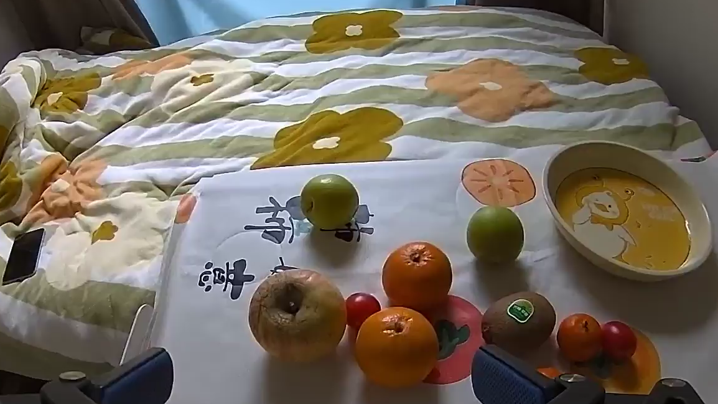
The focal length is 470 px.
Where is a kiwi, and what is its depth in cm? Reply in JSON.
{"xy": [517, 324], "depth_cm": 32.1}
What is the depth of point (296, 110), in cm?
99.8
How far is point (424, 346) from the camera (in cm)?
31.7
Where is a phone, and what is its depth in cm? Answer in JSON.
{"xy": [23, 256], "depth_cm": 77.6}
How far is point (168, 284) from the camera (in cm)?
43.2
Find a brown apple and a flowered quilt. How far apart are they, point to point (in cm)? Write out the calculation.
Brown apple: pixel (297, 315), depth: about 33.2 cm
Flowered quilt: pixel (89, 149), depth: about 102.5 cm
Gap across the image: about 62.4 cm
Depth gap = 102.5 - 33.2 = 69.3 cm
Straight-line distance = sqrt(gap across the image^2 + depth gap^2) = sqrt(62.4^2 + 69.3^2) = 93.3 cm
